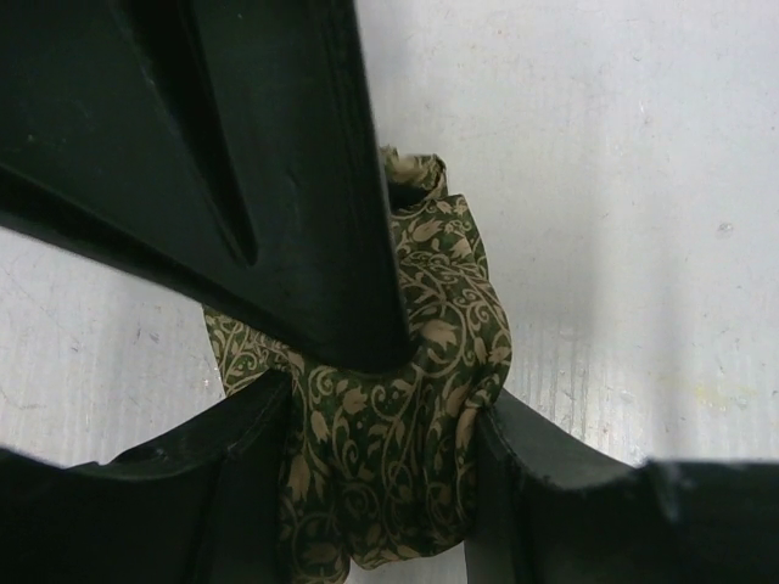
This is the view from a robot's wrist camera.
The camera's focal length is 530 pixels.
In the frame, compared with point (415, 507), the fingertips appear higher.
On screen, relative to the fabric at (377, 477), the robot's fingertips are higher.
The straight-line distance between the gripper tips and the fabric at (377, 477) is 0.05 m.
